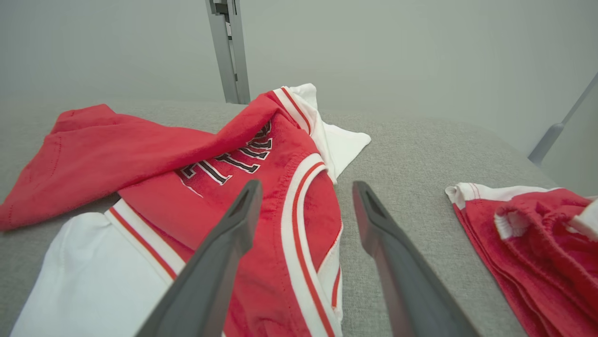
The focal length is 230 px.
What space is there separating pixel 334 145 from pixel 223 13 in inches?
19.49

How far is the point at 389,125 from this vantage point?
34.2 centimetres

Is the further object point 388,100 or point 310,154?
point 388,100

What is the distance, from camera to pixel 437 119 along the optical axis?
0.382 m

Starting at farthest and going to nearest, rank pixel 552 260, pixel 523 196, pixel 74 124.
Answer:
pixel 74 124, pixel 523 196, pixel 552 260

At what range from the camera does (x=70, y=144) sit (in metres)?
0.224

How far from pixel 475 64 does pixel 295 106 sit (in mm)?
600

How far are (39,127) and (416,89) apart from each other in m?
0.786

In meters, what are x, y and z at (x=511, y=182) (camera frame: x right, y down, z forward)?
(0.240, 0.018, 0.249)

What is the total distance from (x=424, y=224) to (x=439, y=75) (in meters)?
0.567

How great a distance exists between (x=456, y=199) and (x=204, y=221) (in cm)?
21.9

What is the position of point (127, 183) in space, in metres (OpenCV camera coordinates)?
(-0.142, 0.014, 0.191)

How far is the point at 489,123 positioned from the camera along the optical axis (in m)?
0.671

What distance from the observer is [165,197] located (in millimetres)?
181

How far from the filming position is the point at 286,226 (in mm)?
146

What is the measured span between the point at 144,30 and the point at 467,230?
788mm

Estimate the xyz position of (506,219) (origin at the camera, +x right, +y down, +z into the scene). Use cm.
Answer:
(15.9, 4.0, 16.9)

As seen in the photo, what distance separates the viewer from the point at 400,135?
31.6cm

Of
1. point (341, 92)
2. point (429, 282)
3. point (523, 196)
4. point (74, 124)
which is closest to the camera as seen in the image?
point (429, 282)

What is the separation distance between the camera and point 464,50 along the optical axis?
0.563 m

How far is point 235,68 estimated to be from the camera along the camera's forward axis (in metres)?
0.634

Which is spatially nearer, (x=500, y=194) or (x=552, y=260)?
(x=552, y=260)

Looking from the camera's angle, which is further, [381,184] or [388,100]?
[388,100]
